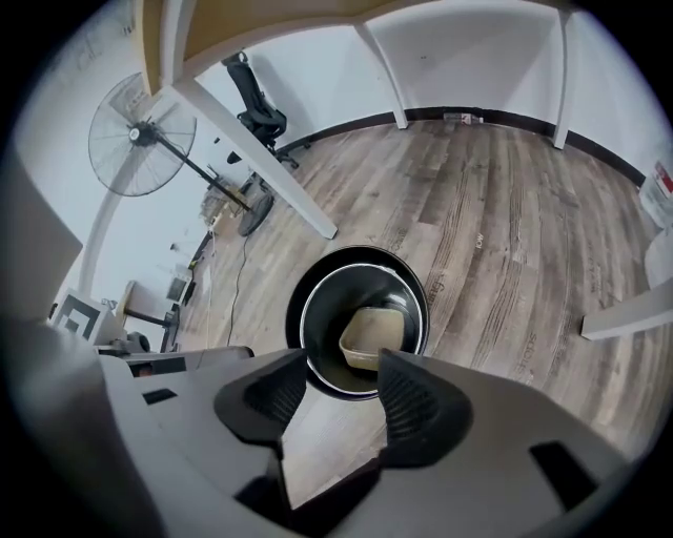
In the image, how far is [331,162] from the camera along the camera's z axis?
1007 mm

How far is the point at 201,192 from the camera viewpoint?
1555 millimetres

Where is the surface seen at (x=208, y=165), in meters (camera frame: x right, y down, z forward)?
(-1.601, -1.275, 1.416)

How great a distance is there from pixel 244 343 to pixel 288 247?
1.762 ft

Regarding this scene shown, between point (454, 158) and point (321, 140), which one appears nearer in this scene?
point (454, 158)

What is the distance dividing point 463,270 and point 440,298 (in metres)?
0.109

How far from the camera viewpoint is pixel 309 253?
70.4 centimetres

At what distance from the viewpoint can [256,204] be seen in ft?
4.206

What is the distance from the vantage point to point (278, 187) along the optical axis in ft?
1.431

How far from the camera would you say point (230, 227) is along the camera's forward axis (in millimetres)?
1525

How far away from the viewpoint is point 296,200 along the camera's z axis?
47.9cm

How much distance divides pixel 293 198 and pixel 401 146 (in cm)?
73.3

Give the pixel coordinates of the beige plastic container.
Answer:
[375,342]

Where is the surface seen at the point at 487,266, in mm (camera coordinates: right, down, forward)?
(414, -10, 358)

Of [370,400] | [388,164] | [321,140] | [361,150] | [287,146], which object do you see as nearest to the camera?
[370,400]

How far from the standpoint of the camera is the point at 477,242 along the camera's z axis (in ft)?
1.291

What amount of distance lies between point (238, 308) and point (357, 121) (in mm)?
1648

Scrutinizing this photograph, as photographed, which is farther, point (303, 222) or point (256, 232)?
point (256, 232)
